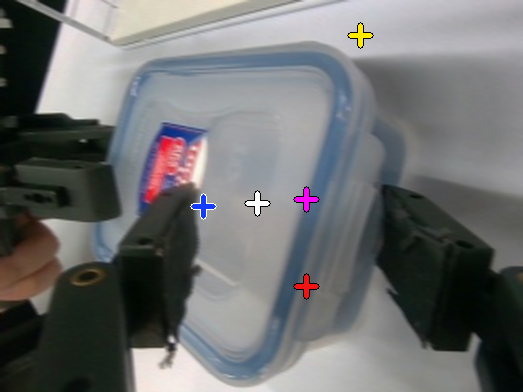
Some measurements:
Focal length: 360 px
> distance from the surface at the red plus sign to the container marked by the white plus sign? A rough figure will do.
About 22 mm.
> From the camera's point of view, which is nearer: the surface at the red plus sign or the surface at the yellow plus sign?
The surface at the red plus sign, by the look of it.
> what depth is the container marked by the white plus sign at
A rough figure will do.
Its depth is about 82 mm.
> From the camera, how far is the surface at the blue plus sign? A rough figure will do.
95 mm.
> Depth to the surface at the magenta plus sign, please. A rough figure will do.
Roughly 72 mm from the viewpoint.
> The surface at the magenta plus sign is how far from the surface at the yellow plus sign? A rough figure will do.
Roughly 102 mm in a straight line.
